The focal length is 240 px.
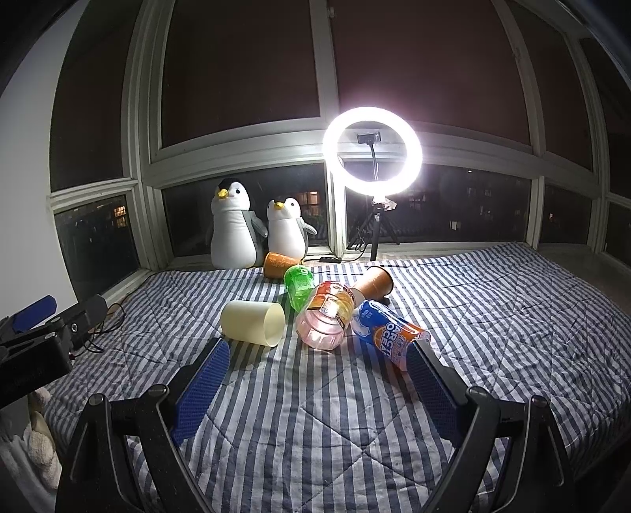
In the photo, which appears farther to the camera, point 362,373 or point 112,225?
point 112,225

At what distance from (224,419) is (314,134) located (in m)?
0.74

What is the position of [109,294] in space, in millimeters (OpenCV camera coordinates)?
(-696, 71, 592)

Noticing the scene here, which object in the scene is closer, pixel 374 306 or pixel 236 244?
pixel 374 306

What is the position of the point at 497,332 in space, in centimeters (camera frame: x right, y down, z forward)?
(33.8, 11.0, 35.4)

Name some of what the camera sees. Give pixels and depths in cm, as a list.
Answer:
- pink bottle (325, 326): 35.8 cm

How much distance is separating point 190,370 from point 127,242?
37.43 inches

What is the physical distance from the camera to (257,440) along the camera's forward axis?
23.1cm

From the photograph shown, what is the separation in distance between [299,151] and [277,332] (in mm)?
552

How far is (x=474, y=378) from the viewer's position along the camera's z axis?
280 mm

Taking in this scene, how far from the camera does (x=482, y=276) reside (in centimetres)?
56.4

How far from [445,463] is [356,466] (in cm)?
10.1

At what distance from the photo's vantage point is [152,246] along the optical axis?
32.04 inches

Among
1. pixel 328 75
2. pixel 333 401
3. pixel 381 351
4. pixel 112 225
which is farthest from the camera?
pixel 112 225

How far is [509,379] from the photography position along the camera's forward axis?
254mm

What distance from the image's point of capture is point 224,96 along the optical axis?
623 millimetres

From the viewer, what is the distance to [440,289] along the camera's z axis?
53.3 centimetres

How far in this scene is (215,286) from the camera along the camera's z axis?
63.7cm
